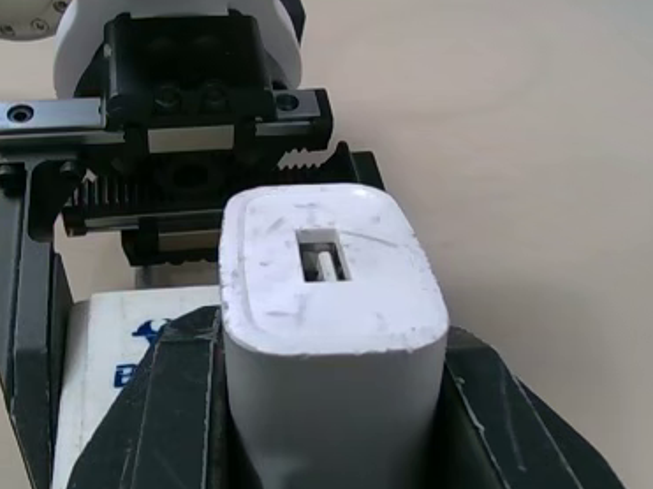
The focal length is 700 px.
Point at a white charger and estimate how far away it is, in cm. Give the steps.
Pixel: (331, 303)
Edge pixels: (233, 417), (433, 408)
Size in the image = sqrt((433 - 233)**2 + (417 - 408)**2) = 200 px
Physical size ~ 2.0 cm
Depth = focal length * physical size / size in the image = 700 * 2.0 / 200 = 7.0 cm
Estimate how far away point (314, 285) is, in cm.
7.1
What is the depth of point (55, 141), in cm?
14.0
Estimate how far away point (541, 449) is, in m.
0.065
